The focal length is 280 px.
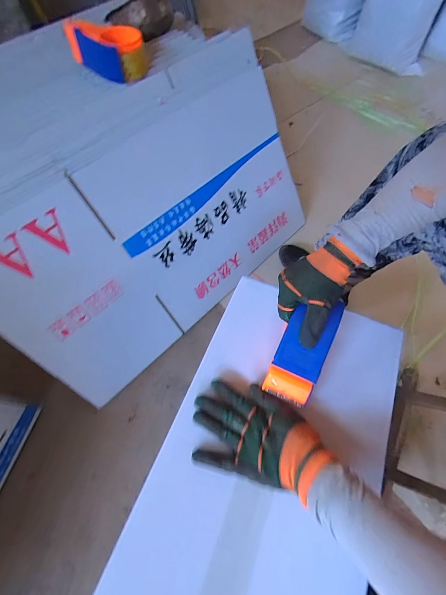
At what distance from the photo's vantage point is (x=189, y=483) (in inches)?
13.87

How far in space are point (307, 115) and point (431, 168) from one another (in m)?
1.19

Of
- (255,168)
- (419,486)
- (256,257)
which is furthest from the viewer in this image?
(256,257)

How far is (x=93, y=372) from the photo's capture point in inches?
24.76

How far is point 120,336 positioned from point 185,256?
0.24m

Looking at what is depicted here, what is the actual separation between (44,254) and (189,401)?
0.39 metres

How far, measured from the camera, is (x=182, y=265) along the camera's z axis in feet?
2.29

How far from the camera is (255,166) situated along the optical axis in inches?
29.59

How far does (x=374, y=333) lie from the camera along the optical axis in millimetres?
443

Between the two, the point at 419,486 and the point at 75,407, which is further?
the point at 75,407

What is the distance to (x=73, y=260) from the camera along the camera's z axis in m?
0.55

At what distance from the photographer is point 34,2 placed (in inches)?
26.44

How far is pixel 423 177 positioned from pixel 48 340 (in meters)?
0.66

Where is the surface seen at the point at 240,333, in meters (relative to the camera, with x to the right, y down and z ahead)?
(0.027, 0.058, 0.452)

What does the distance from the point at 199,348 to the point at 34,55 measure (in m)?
0.77

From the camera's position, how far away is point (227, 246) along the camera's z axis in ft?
2.50

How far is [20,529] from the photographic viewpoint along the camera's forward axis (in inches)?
22.13

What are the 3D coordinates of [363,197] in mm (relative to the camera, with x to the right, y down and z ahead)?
(270, -192, 543)

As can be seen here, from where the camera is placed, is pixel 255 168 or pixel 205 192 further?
pixel 255 168

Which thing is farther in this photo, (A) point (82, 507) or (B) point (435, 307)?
(B) point (435, 307)

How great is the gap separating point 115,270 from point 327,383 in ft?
1.52

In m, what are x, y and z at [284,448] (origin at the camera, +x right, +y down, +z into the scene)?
(0.075, 0.183, 0.343)

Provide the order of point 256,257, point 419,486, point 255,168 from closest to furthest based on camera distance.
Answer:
1. point 419,486
2. point 255,168
3. point 256,257
